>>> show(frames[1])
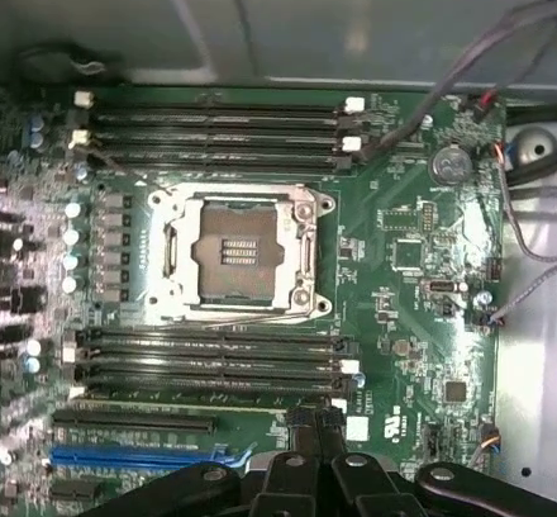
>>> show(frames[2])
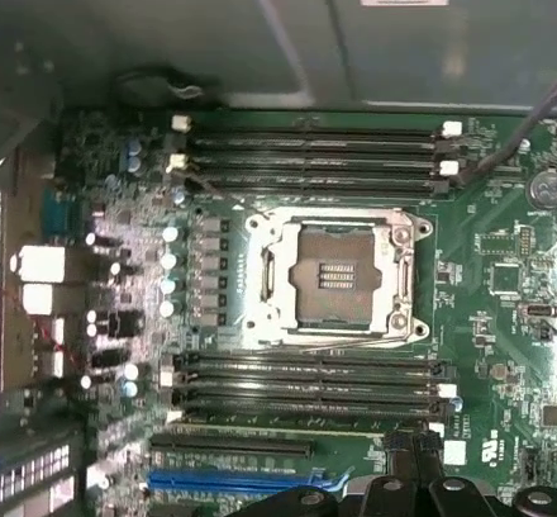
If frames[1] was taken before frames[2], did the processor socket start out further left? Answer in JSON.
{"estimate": "yes"}
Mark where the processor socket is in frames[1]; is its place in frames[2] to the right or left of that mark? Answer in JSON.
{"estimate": "right"}
